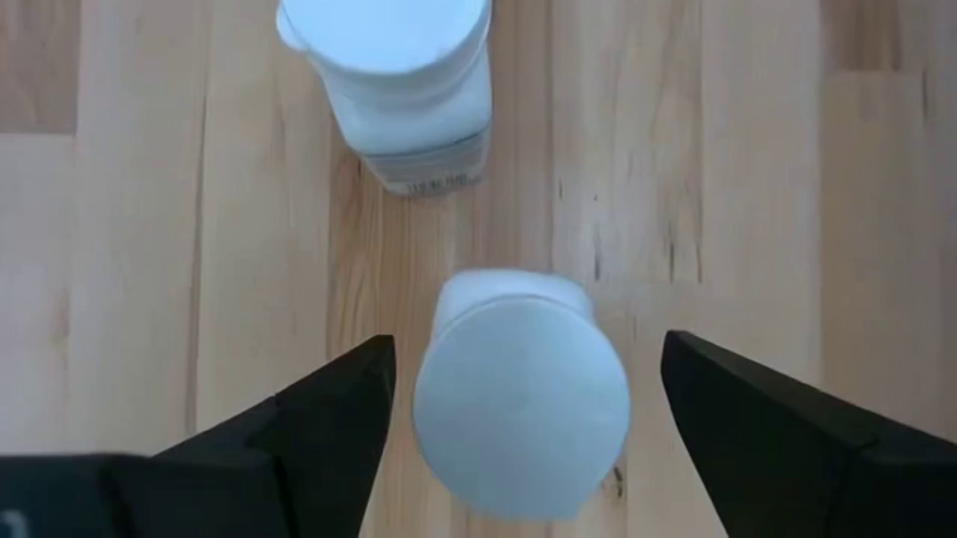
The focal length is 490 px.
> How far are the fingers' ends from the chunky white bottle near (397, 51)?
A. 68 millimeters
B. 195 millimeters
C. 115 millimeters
A
